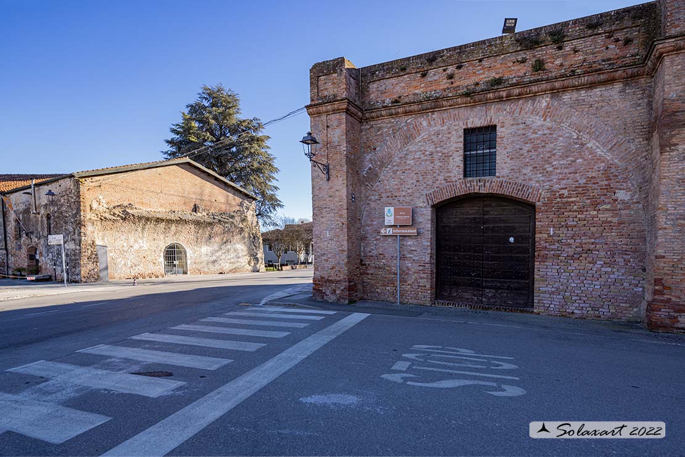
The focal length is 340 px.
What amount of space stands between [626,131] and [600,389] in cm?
643

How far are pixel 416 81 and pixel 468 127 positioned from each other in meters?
2.12

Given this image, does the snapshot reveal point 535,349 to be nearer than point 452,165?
Yes

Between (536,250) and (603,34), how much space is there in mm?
5285

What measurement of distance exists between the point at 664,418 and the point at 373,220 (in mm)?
7916

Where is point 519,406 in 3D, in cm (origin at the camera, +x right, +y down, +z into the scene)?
(198, 198, 383)

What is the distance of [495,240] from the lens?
948 cm

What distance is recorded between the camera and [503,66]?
9062mm

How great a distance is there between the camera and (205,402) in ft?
12.9

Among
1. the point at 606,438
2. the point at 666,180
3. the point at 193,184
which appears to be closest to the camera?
the point at 606,438

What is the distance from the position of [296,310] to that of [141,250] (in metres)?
16.1

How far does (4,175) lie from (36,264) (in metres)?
13.4

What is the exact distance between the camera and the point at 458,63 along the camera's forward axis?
9.55 metres

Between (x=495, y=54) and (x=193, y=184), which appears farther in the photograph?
(x=193, y=184)

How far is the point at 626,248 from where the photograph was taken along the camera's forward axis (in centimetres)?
781

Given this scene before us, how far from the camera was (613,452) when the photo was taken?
3025 millimetres

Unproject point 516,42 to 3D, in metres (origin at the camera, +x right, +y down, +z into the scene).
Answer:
(4.53, -4.83, 8.93)

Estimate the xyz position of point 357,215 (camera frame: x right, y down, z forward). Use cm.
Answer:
(46, -42, 1078)

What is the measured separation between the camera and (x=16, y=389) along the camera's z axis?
14.2ft

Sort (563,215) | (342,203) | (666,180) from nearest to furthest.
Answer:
1. (666,180)
2. (563,215)
3. (342,203)

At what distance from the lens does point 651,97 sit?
763 cm

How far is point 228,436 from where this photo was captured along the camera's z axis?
10.6 ft
